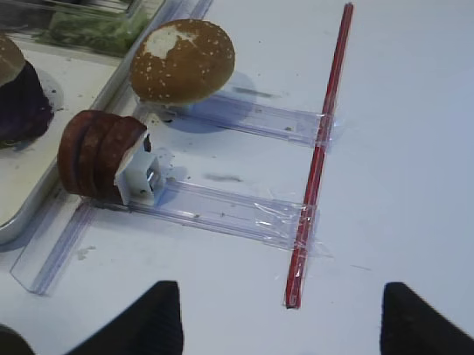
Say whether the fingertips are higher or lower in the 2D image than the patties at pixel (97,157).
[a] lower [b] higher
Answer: [a]
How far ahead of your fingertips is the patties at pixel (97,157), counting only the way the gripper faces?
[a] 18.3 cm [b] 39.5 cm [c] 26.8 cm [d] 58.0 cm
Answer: [a]
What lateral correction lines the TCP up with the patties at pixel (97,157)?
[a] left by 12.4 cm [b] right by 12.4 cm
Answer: [a]
